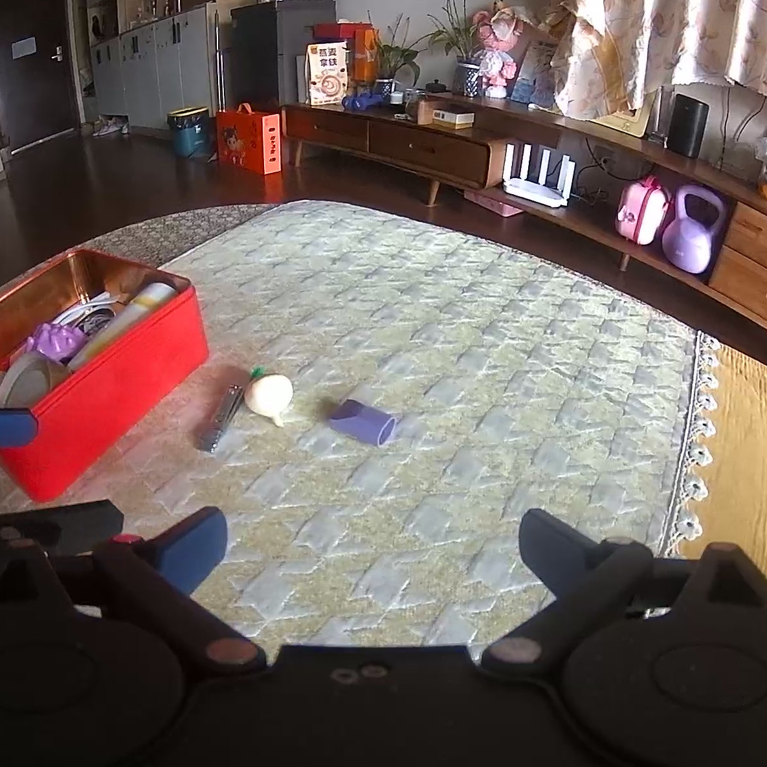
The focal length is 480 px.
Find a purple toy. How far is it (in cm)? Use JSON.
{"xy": [355, 418], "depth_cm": 29.8}
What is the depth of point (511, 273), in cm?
46.8
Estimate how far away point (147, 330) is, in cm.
29.1
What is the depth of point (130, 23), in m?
2.671
